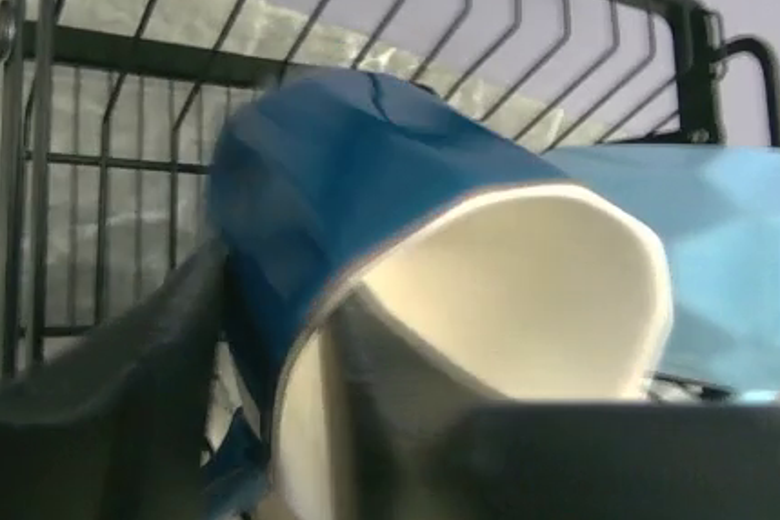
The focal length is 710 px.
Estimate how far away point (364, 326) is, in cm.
10.0
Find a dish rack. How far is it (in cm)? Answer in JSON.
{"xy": [73, 130], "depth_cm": 39.6}
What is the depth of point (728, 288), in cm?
18.9
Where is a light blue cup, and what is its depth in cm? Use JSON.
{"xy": [771, 233], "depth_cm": 18.9}
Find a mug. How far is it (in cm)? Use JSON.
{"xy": [351, 182], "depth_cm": 12.3}
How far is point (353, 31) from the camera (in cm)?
49.9
